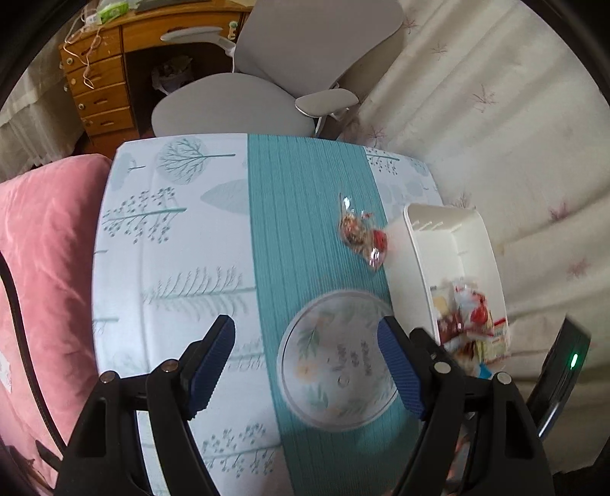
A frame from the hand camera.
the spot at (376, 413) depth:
27.9 cm
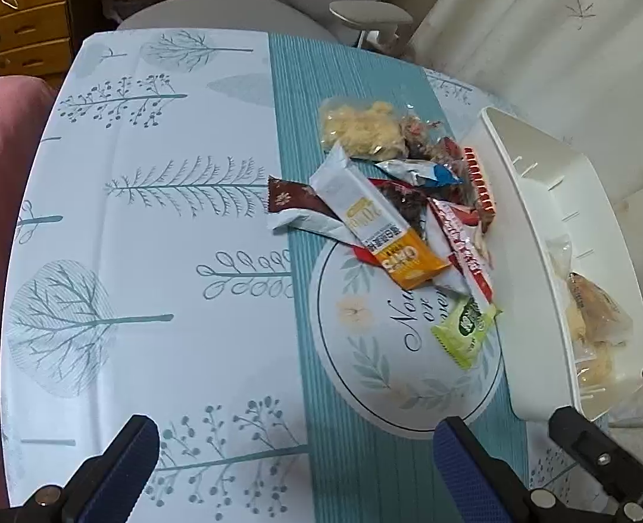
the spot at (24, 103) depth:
41.0 cm
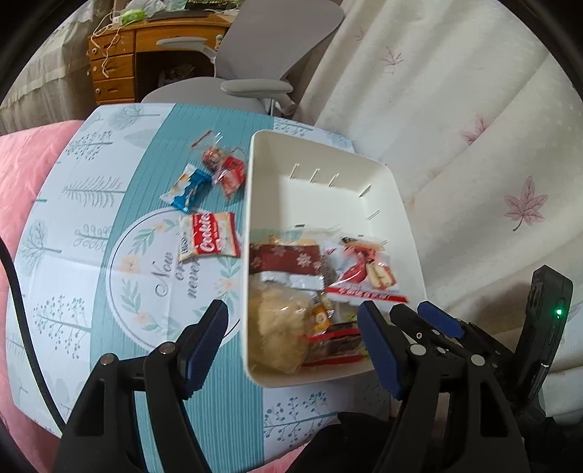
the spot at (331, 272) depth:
24.0 cm
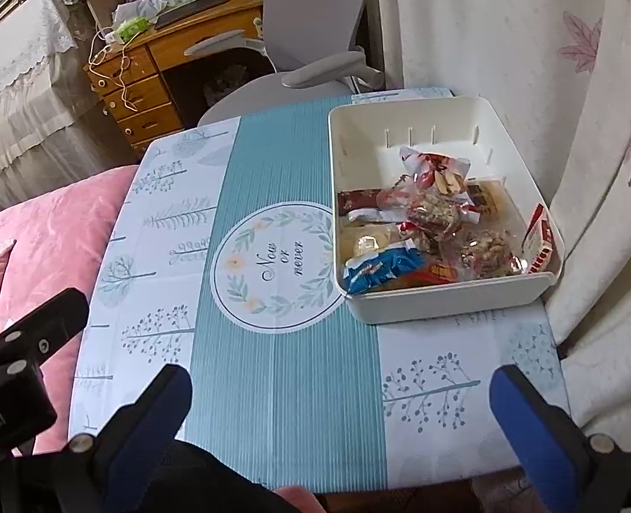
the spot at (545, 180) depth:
34.4 cm
